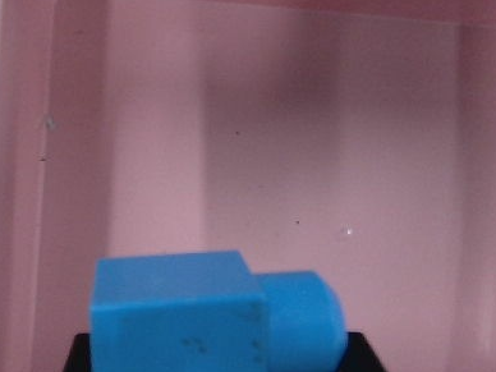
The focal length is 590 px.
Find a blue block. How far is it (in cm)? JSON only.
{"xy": [178, 320], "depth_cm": 13.8}
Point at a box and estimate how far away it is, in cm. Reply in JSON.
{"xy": [343, 97], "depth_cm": 30.2}
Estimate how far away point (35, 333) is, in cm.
28.7
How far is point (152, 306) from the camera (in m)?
0.14
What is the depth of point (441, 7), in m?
0.28
